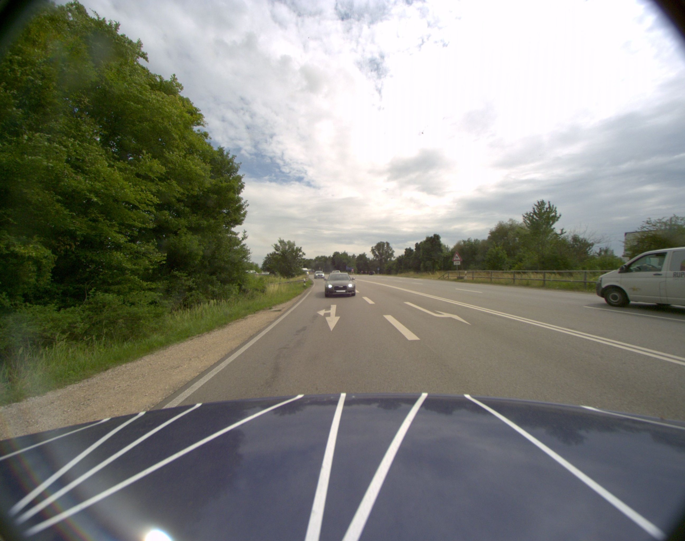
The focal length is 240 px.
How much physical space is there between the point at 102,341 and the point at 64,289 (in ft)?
9.47

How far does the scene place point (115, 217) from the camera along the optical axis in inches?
270

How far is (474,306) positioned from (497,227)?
44218mm

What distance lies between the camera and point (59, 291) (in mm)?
6797

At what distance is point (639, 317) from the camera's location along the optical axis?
23.7 ft

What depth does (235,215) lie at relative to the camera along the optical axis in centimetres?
1384

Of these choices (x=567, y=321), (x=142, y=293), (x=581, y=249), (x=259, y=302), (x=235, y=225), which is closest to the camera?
(x=567, y=321)

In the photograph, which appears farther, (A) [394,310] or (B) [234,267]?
(B) [234,267]

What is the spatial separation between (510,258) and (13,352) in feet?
168

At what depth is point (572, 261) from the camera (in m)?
24.5

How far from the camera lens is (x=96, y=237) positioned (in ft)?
22.3

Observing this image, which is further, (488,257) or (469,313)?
(488,257)

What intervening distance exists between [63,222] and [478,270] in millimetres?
51038

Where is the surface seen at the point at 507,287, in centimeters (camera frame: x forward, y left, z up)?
(1774, -1206, -107)

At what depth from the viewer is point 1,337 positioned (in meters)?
5.08

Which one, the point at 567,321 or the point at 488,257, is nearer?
the point at 567,321

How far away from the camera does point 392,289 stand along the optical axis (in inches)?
771

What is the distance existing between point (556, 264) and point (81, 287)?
36296mm

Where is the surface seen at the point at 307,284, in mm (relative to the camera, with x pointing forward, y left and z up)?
(26183, 3933, -1178)

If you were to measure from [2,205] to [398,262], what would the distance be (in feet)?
258

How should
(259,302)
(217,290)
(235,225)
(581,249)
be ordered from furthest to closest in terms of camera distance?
(581,249)
(235,225)
(259,302)
(217,290)

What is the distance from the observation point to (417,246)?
59120mm

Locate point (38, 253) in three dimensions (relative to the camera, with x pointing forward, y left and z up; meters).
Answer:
(5.29, 6.73, 0.42)
